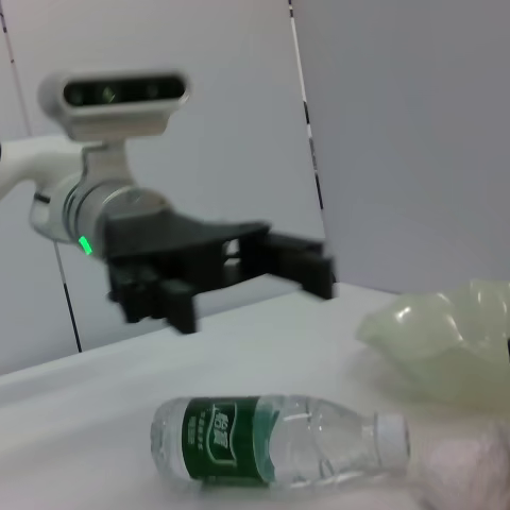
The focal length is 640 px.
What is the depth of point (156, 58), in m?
0.902
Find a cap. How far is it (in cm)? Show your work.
Location: (393, 441)
Endpoints: (392, 414), (392, 470)
Apparent span = 470 - 414 = 56 px
True span ~ 3.7 cm
Distance = focal length * true span / apparent span = 640 * 3.7 / 56 = 42.3 cm
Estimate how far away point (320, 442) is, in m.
0.423
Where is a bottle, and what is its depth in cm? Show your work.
Location: (282, 441)
Endpoints: (151, 442), (408, 442)
Apparent span = 408 - 151 = 257 px
True span ~ 17.6 cm
Distance = focal length * true span / apparent span = 640 * 17.6 / 257 = 43.8 cm
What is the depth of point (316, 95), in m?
0.931
